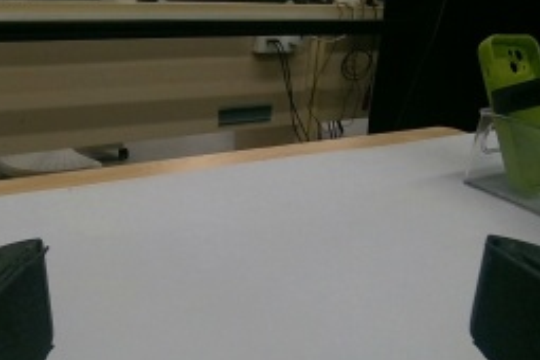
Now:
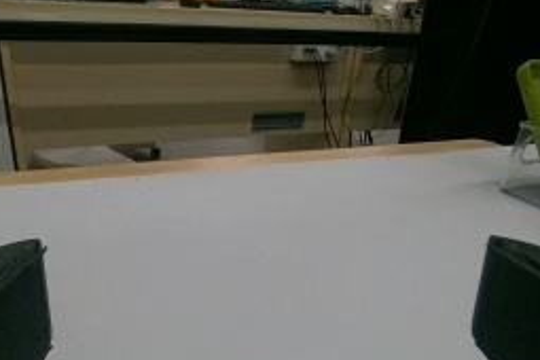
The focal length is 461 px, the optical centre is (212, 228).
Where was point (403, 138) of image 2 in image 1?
[371, 128]
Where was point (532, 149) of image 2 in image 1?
[493, 136]
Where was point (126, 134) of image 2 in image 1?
[89, 136]
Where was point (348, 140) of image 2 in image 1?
[317, 132]
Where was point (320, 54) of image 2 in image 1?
[284, 44]
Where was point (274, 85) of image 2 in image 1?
[238, 79]
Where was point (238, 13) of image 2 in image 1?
[197, 6]
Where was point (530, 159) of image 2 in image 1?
[492, 148]
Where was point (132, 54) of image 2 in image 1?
[88, 52]
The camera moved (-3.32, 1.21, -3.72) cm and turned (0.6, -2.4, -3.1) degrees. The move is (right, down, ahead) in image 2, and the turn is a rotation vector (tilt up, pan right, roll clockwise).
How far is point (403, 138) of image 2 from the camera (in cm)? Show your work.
Same point in image 1: (371, 128)
Lens distortion: small
Without the rotation = (371, 128) rotated by (-0.6, 2.4, 3.1) degrees = (398, 141)
Shift in x = 398 - 403 = -5 px, too small to triangulate
Depth by eye ~ 169.1 cm
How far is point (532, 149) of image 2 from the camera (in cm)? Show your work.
Same point in image 1: (493, 136)
Lens distortion: small
Without the rotation = (493, 136) rotated by (-0.6, 2.4, 3.1) degrees = (524, 155)
Shift in x = 524 - 532 = -8 px, too small to triangulate
Depth by eye ~ 45.0 cm
